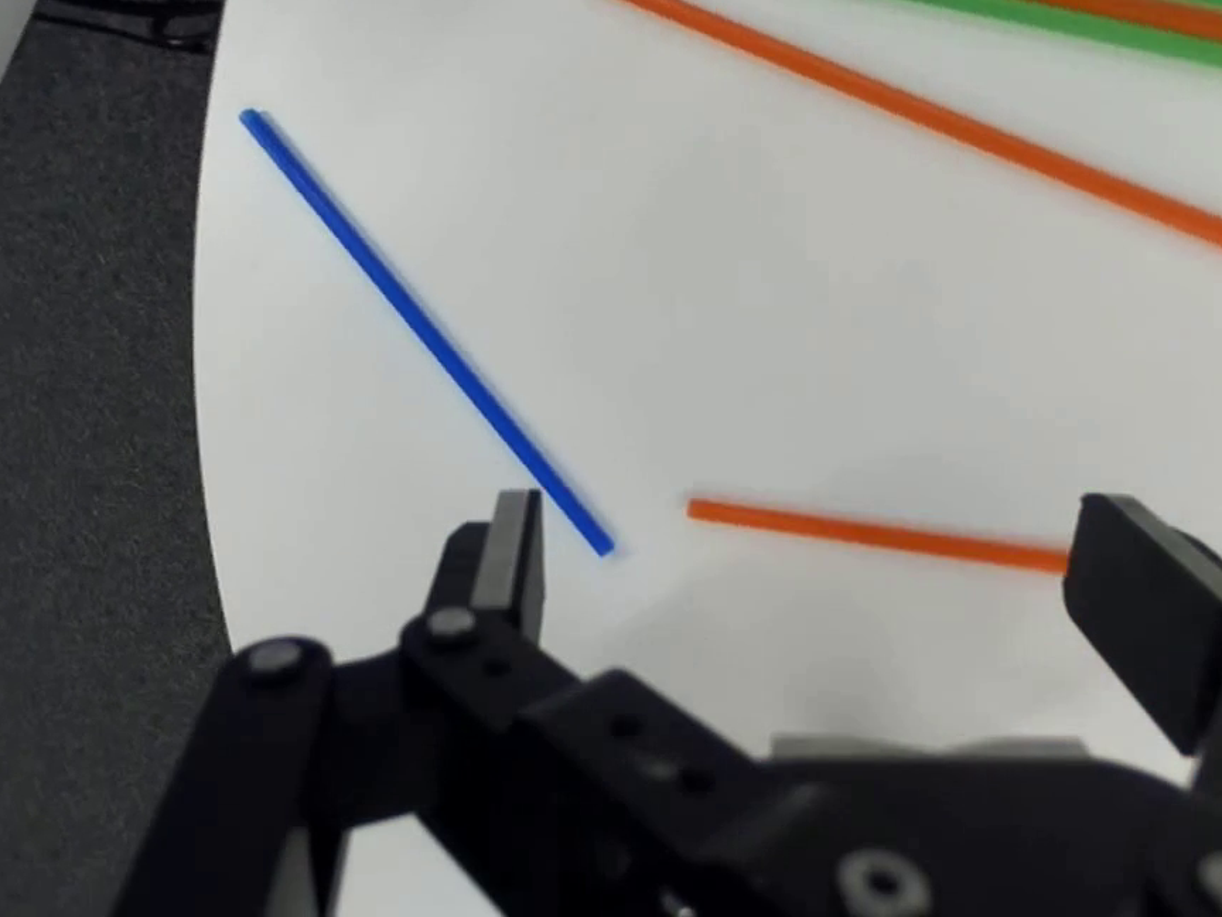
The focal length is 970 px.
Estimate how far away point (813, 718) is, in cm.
38.7
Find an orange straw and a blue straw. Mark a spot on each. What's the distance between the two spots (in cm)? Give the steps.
Orange straw: at (880, 532), depth ~ 36.2 cm
Blue straw: at (427, 333), depth ~ 41.7 cm
Gap across the image ~ 19.6 cm
Depth gap = 41.7 - 36.2 = 5.5 cm
Distance = sqrt(gap across the image**2 + depth gap**2) = sqrt(19.6**2 + 5.5**2) = 20.4 cm
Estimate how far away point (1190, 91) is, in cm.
29.9
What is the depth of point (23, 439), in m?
1.617
